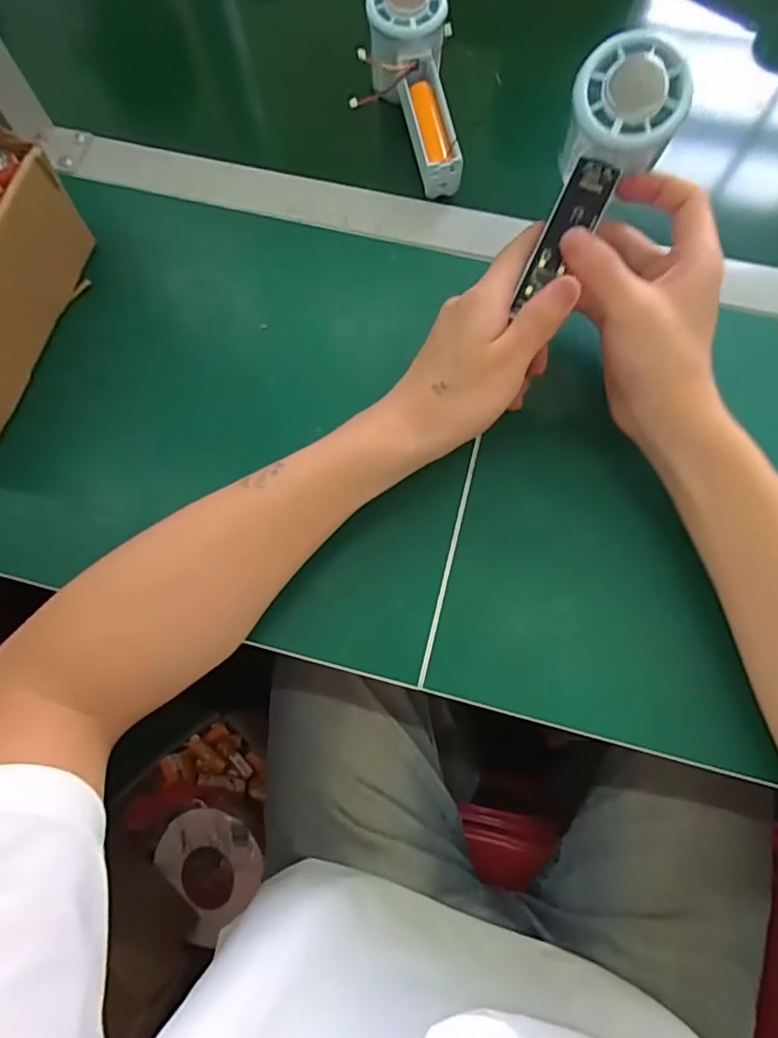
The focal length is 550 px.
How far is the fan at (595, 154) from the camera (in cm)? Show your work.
Endpoints: (681, 51), (510, 316)
Real size ≈ 17.3 cm
Apparent size = sqrt((681 - 510)^2 + (316 - 51)^2) = 315 px
Distance from the camera = focal length * real size / apparent size = 550 * 17.3 / 315 = 30.2 cm
